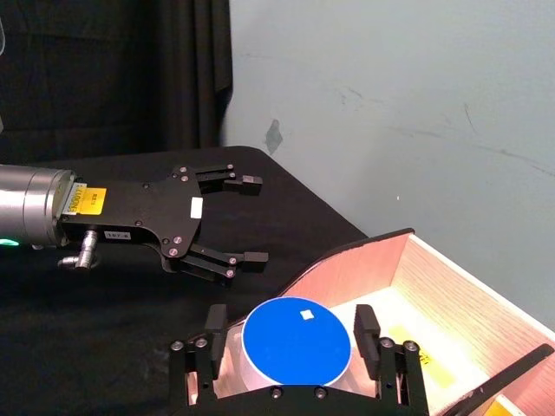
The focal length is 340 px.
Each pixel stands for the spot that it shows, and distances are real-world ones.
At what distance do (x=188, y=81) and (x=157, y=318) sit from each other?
644 millimetres

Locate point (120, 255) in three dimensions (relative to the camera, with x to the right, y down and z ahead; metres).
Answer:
(-0.187, 0.057, 0.412)

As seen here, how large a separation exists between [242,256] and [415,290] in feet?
0.449

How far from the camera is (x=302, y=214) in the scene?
1.784 feet

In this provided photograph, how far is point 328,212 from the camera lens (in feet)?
1.829

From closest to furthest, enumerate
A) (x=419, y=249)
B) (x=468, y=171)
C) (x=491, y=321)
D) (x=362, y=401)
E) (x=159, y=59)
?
(x=362, y=401)
(x=491, y=321)
(x=419, y=249)
(x=468, y=171)
(x=159, y=59)

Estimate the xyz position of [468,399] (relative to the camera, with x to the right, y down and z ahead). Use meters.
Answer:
(0.090, 0.089, 0.157)

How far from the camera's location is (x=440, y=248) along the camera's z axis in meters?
0.404

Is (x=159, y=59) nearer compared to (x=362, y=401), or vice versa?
(x=362, y=401)

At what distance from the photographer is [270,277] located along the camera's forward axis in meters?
0.407

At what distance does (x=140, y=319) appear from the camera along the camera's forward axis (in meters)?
0.333

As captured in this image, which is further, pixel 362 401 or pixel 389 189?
pixel 389 189

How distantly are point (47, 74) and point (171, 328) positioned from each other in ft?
2.121

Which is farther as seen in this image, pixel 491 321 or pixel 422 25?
pixel 422 25

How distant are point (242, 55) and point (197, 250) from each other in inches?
25.86

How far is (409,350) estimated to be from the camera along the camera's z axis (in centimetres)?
13.3

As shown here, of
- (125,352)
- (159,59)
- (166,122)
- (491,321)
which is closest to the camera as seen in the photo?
(491,321)

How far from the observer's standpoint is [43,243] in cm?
23.7

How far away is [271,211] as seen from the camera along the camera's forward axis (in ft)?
1.775

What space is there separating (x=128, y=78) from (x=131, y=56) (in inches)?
1.91

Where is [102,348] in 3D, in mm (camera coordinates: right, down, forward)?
(-153, 125, 302)

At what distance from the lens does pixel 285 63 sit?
2.071 ft

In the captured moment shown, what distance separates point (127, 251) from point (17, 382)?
173 mm
